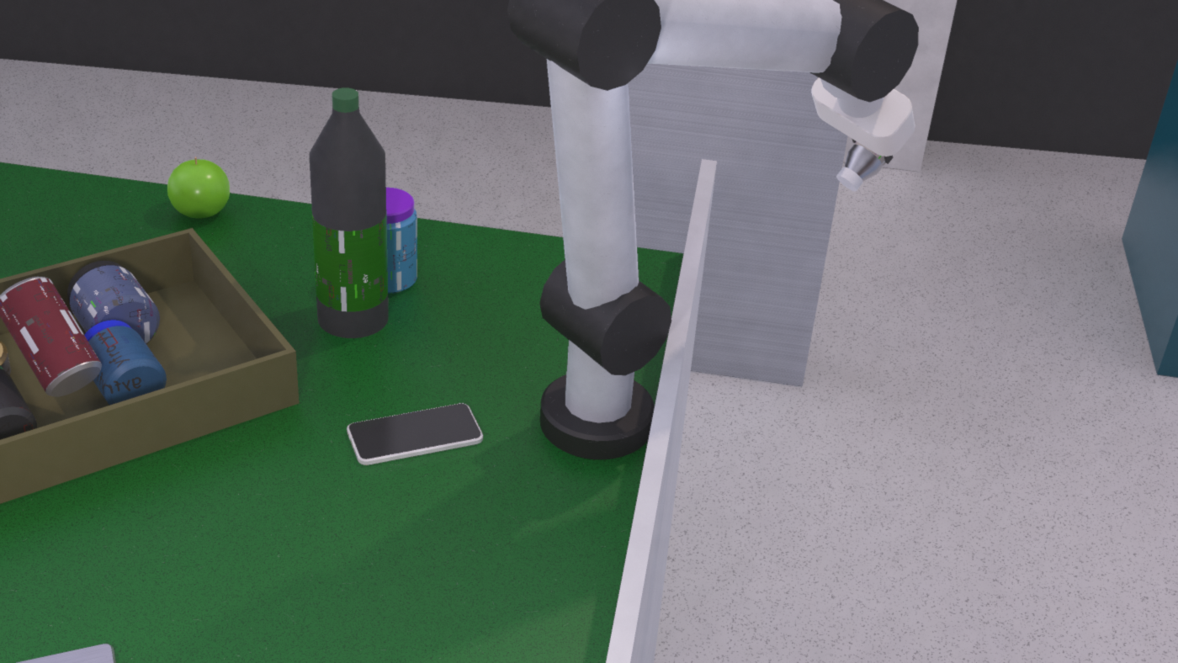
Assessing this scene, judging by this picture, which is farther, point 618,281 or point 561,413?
point 561,413

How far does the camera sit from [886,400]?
3170mm

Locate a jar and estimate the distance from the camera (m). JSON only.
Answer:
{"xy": [124, 363], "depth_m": 1.678}

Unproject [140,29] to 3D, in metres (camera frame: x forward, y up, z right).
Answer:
(4.113, 0.819, -1.219)

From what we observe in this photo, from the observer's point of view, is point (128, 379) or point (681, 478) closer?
point (128, 379)

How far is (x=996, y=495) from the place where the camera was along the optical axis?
2.94 meters

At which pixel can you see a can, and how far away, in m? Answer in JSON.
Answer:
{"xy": [48, 336], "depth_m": 1.643}

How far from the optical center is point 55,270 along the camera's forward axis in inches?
71.60

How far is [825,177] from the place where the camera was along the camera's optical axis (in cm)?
290.0

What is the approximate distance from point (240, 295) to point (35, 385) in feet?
0.83

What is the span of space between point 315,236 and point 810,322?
151.0cm

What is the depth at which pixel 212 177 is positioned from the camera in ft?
6.65

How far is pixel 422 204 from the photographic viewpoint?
3702 millimetres

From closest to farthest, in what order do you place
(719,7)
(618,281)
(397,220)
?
(719,7), (618,281), (397,220)

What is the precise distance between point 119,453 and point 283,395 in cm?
19.4

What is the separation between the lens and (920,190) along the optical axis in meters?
3.91

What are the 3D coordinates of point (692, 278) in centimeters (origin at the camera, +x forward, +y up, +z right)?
(176.1, 6.1, 12.0)

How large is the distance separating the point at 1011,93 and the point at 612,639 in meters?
3.09

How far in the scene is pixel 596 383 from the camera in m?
1.67
